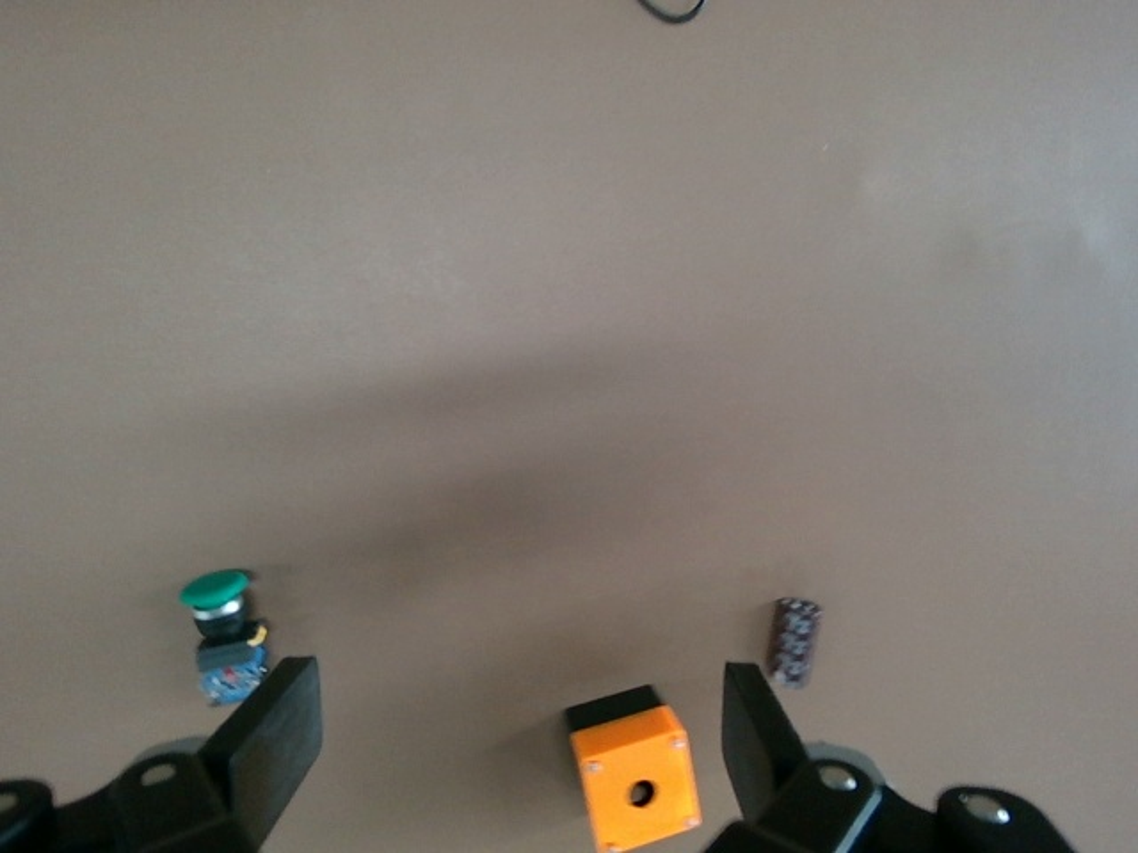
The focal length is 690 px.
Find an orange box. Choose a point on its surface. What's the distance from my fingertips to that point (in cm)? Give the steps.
Where the fingertips would meet: at (528, 679), depth ≈ 16.4 cm
Orange box: at (635, 779), depth ≈ 46.2 cm
Ahead = object depth − fingertip depth = 46.2 − 16.4 = 29.8 cm
Right of the fingertips ≈ 5.3 cm
Down from the fingertips ≈ 17.7 cm
Distance = √(ahead² + right² + down²) = √(29.8² + 5.3² + 17.7²) = 35.1 cm
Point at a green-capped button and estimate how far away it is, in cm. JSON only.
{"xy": [221, 622], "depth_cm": 42.2}
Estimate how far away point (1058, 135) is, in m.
0.53
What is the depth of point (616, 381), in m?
0.48
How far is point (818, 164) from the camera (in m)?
0.49
